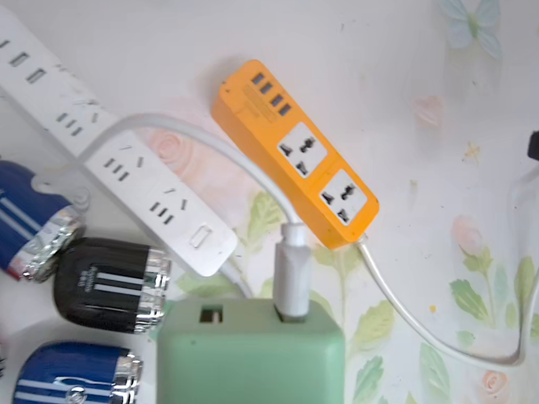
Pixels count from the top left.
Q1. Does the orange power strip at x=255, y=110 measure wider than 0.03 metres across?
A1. yes

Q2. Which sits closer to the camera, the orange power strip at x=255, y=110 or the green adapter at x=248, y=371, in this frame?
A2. the green adapter

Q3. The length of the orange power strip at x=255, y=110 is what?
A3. 0.158 metres

